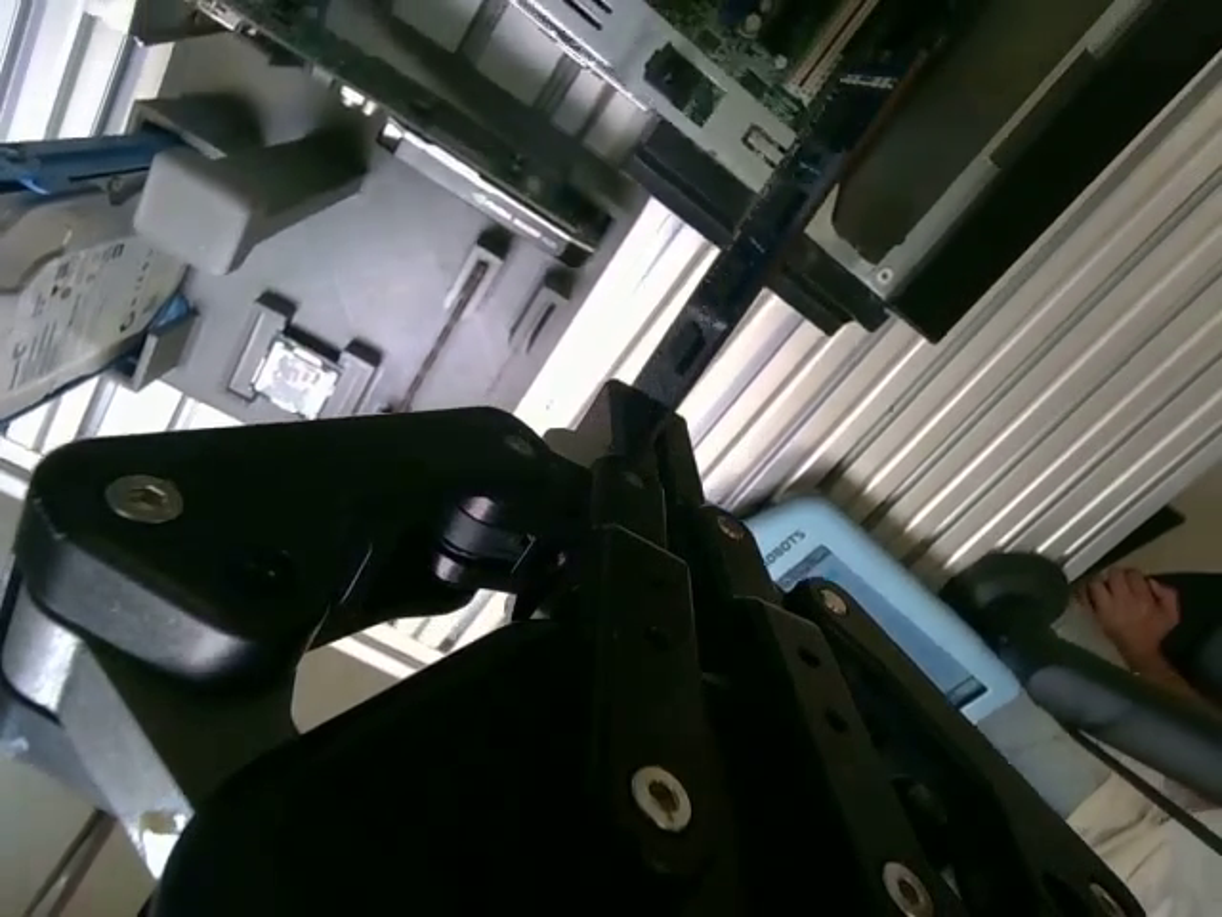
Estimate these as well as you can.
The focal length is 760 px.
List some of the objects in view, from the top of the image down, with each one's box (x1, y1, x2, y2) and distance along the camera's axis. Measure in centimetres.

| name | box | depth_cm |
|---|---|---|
| small silver chip | [252, 336, 340, 418] | 37.7 |
| light blue tablet | [747, 497, 1020, 722] | 41.1 |

